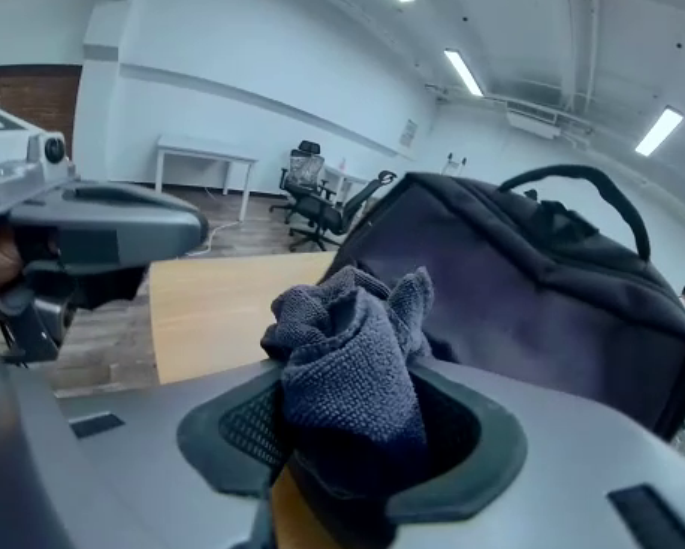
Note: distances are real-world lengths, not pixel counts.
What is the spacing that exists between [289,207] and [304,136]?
120.5 cm

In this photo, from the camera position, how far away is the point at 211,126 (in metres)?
2.34

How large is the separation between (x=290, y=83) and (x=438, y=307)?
3.63m

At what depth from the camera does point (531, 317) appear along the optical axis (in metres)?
0.13

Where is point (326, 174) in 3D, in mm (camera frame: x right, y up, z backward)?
(-286, 1746, -3705)

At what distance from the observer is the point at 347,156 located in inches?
149.56

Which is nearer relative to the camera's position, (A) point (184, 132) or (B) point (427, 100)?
(A) point (184, 132)

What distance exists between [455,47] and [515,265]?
4.33 metres

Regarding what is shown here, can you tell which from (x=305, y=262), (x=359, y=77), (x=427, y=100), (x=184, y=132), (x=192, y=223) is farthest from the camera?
(x=427, y=100)

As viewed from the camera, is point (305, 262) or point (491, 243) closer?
point (491, 243)

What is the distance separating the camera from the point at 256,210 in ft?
9.58

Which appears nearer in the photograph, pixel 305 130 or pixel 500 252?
pixel 500 252

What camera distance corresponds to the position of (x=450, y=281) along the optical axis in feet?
0.50

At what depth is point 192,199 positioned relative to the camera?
2513mm

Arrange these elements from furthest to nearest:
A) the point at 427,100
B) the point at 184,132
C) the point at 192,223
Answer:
the point at 427,100, the point at 184,132, the point at 192,223

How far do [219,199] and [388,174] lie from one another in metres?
2.29

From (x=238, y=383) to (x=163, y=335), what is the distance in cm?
39.9

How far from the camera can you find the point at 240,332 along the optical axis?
0.42 metres

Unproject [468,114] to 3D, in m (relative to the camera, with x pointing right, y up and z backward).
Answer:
(2.682, 3.322, -3.660)

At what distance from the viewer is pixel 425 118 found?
4.12 meters

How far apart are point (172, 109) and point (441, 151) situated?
16.229 ft

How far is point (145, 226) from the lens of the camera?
8.9 centimetres

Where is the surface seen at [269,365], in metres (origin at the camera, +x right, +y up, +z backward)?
(-0.030, -0.038, -0.090)
